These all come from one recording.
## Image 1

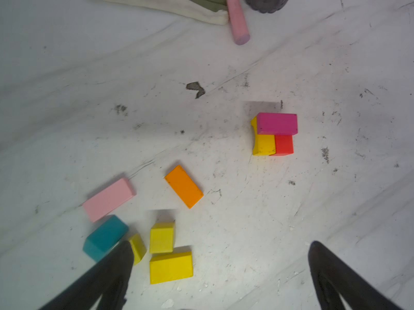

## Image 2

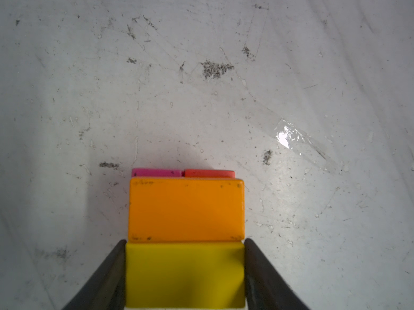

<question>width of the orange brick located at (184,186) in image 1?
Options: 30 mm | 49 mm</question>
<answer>30 mm</answer>
